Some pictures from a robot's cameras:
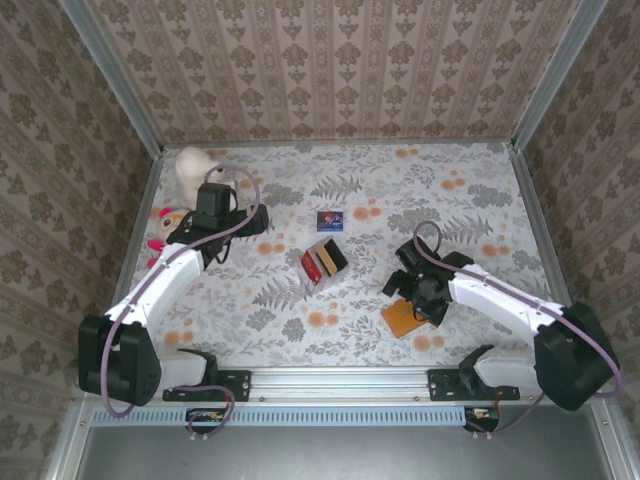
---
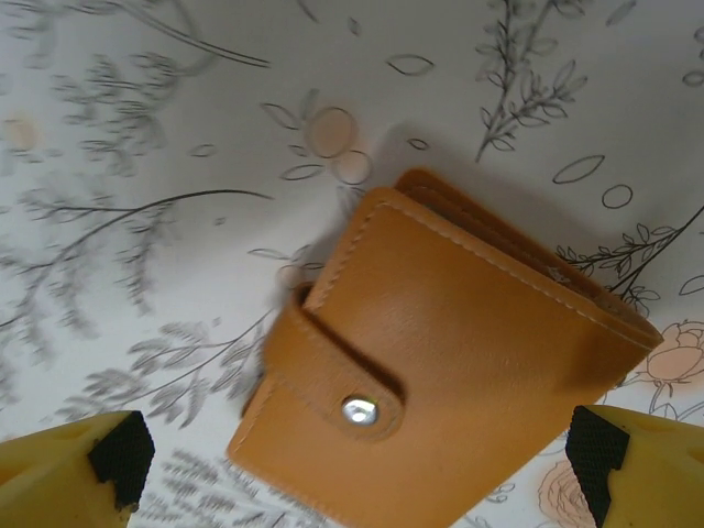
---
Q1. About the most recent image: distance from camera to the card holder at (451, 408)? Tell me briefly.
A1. It's 111 millimeters away.

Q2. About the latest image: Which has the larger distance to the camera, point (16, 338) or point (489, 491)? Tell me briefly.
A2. I'd go with point (16, 338).

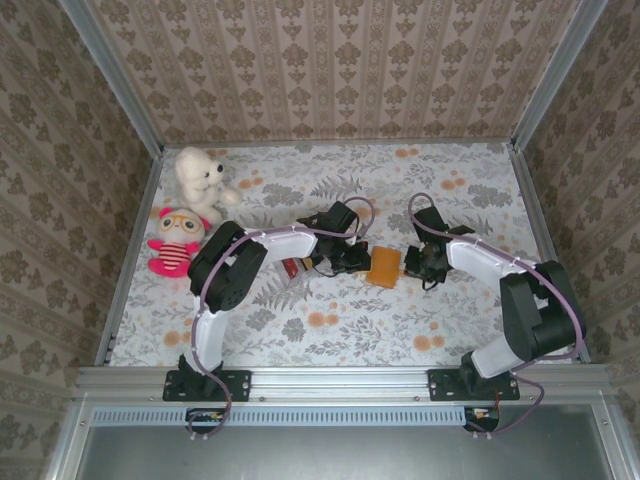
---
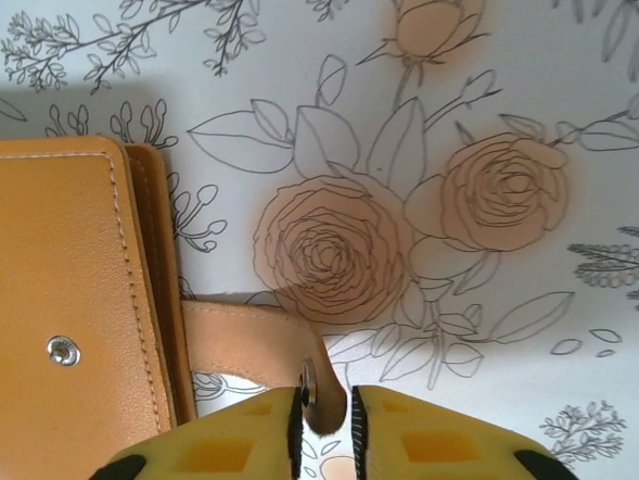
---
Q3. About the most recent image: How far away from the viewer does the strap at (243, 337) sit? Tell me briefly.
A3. Approximately 110 millimeters.

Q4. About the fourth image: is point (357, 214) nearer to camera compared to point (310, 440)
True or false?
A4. True

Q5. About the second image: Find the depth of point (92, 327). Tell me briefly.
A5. It's about 148 millimeters away.

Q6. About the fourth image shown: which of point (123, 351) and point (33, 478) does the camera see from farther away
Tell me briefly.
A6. Point (33, 478) is farther.

